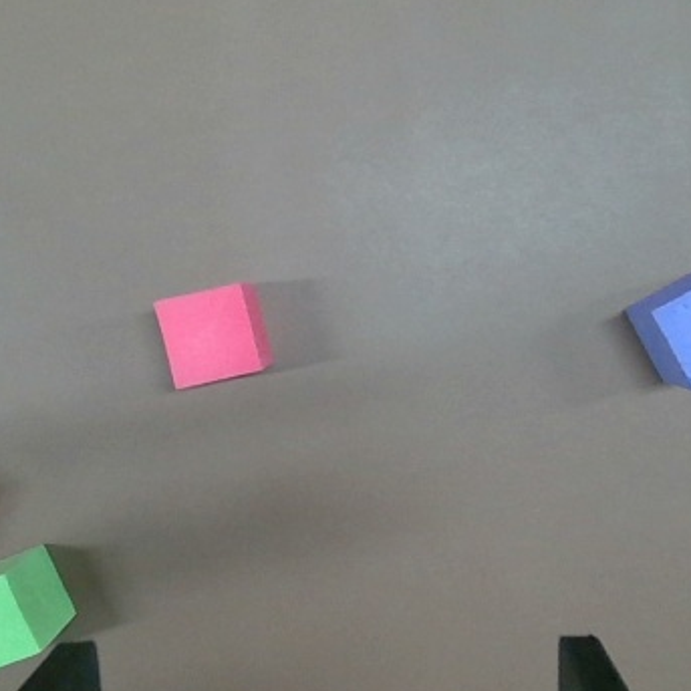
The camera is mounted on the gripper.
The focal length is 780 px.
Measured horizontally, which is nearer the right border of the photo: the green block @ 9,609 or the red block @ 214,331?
the red block
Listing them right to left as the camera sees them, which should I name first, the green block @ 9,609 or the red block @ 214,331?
the red block
